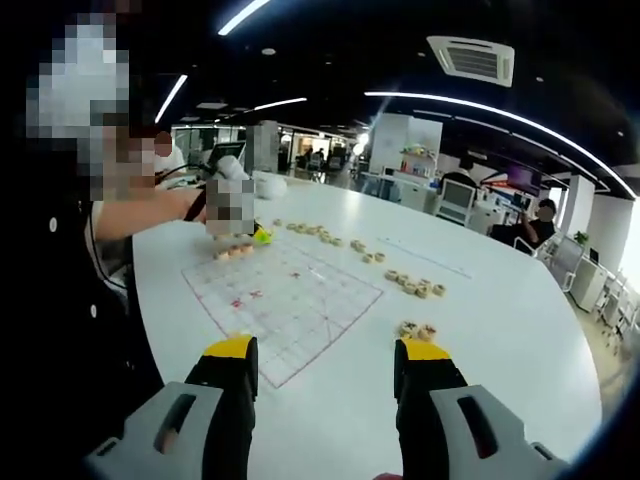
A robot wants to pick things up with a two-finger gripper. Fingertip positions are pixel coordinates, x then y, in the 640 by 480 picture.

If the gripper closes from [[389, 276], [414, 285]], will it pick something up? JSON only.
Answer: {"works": false, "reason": "too_narrow"}

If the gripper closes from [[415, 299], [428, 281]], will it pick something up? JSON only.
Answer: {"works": true}

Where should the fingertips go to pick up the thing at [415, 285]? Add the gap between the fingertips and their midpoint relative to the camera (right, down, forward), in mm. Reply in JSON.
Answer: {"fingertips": [[408, 297], [415, 278]], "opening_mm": 75, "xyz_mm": [162, 87, 371]}

